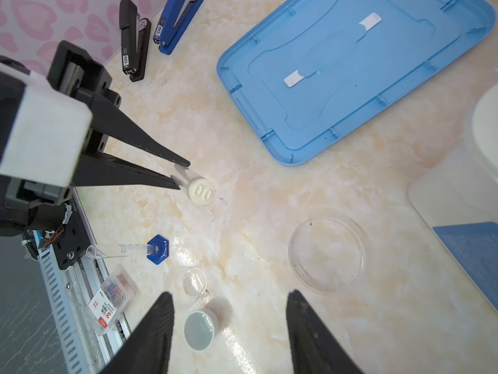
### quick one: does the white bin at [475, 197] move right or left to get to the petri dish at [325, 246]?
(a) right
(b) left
b

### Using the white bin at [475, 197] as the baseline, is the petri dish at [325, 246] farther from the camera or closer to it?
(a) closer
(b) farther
b

